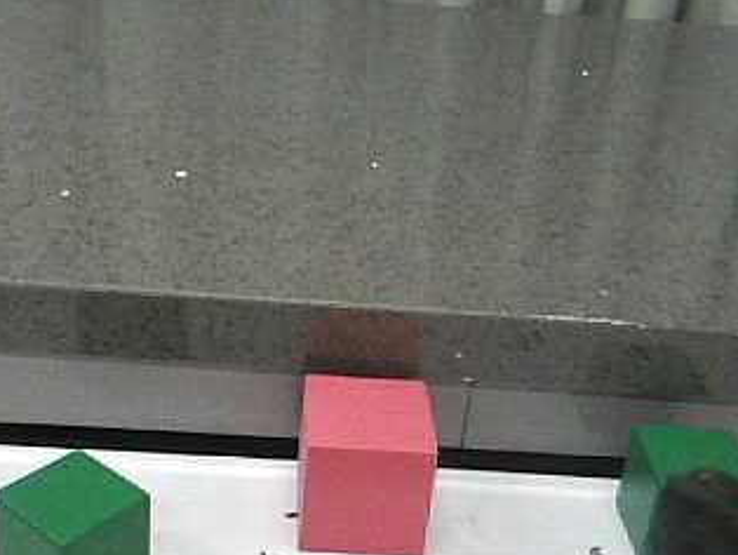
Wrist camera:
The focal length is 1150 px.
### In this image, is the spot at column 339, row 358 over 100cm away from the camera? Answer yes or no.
No

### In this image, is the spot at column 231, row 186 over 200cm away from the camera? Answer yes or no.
No

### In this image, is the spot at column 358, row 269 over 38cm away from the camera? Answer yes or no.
Yes

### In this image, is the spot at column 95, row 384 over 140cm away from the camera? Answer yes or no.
No

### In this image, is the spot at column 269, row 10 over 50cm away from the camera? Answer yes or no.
Yes

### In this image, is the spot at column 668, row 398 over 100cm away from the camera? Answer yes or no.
No

